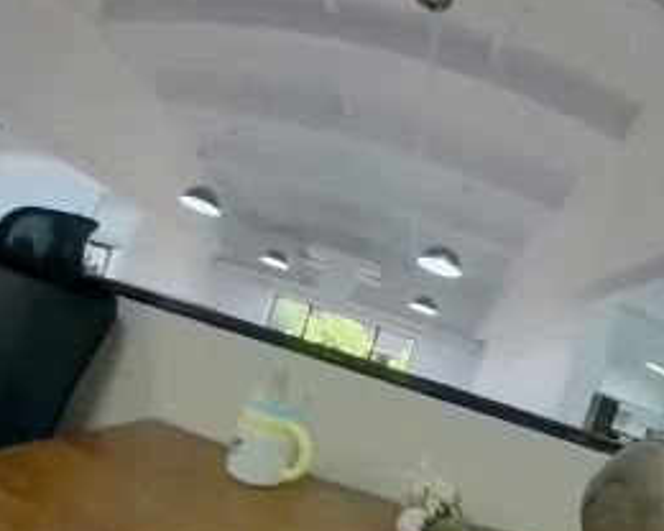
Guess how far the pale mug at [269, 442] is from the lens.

roughly 25.9 in

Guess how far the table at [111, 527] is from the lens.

roughly 15.7 in

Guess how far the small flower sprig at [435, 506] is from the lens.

roughly 21.6 in

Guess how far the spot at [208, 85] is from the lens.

roughly 185.7 in

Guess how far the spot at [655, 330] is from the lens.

roughly 114.7 in

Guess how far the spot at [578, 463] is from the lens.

roughly 27.3 in

